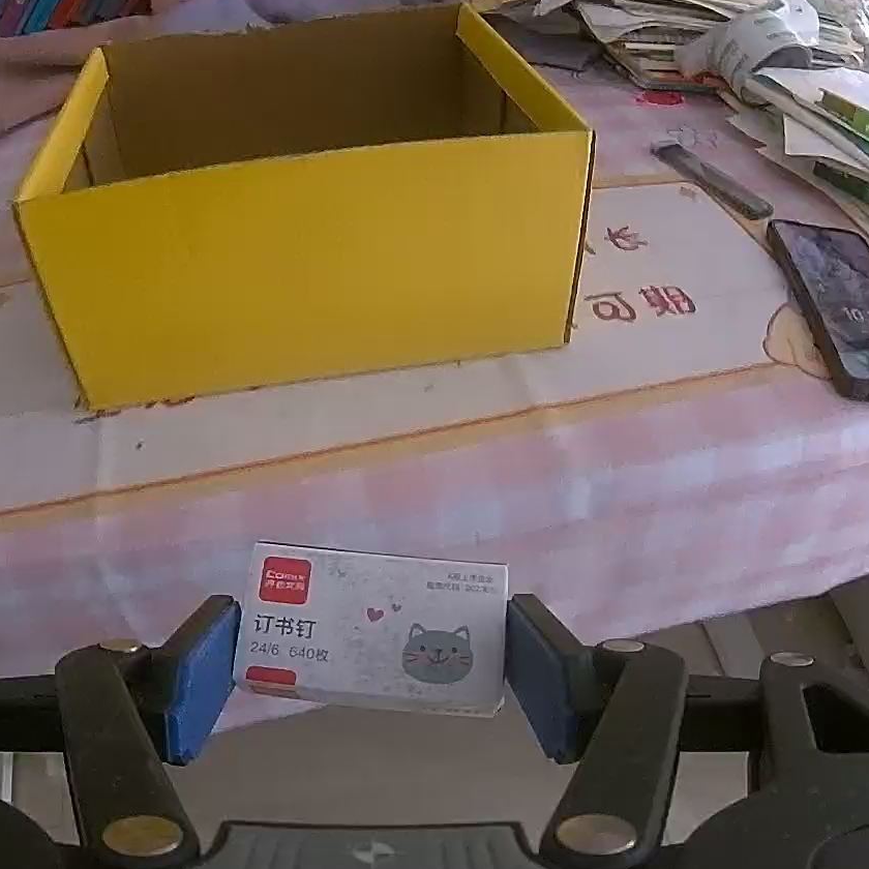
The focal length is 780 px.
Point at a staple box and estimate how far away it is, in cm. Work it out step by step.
Position in the image: (375, 628)
Opposite edges: (366, 709), (380, 553)
Apparent span = sqrt((380 - 366)^2 + (709 - 553)^2) = 157 px
Actual span: about 3.0 cm
Depth = focal length * actual span / apparent span = 780 * 3.0 / 157 = 14.9 cm
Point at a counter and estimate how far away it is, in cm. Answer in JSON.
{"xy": [601, 463], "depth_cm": 33.5}
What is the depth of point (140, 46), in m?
0.435
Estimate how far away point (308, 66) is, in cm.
46.4
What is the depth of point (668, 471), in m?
0.338
